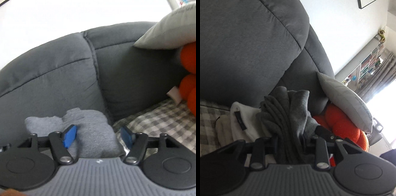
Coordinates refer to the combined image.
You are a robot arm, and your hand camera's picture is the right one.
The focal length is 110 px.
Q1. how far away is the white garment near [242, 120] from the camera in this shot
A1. Approx. 13.0 cm

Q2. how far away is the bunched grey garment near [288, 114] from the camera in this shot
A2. Approx. 13.4 cm

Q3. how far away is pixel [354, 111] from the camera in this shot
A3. Approx. 45.5 cm

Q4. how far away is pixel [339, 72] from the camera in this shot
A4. Approx. 129.6 cm

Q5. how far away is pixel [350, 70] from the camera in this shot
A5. Approx. 126.4 cm

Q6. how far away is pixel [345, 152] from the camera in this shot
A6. Approx. 7.4 cm

